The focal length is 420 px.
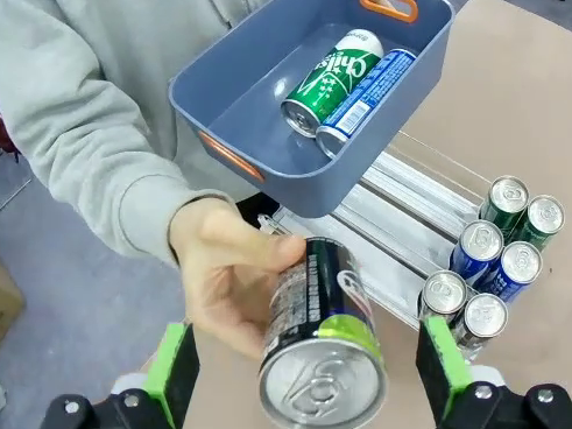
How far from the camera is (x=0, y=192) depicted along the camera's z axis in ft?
7.080

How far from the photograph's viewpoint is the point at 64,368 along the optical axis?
62.15 inches

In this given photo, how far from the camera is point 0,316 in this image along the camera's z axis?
64.95 inches

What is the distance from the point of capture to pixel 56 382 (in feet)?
5.107

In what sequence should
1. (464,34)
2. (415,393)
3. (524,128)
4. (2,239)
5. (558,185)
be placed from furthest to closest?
1. (2,239)
2. (464,34)
3. (524,128)
4. (558,185)
5. (415,393)

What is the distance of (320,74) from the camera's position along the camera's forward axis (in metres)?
0.409

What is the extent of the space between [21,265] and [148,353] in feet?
3.070

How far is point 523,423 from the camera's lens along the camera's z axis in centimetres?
8.5

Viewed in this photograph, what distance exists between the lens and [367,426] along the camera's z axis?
511 mm

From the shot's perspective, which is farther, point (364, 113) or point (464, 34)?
point (464, 34)

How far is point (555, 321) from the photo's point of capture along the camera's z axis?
510 millimetres

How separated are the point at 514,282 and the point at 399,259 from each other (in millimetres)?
202

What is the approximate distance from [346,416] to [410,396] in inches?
15.10

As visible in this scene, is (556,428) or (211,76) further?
(211,76)

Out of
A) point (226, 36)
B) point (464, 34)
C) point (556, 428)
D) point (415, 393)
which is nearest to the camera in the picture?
point (556, 428)

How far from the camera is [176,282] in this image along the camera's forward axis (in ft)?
5.485

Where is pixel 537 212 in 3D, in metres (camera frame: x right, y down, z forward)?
(0.304, 0.000, 0.445)

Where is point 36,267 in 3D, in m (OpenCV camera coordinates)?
(-1.258, 0.277, 1.847)

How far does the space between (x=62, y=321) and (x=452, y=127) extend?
1775 millimetres

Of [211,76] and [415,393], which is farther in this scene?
[415,393]

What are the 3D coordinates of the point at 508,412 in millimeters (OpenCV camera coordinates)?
(56, 52, 89)

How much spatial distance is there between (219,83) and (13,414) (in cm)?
195.3

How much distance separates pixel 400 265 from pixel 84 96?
18.67 inches
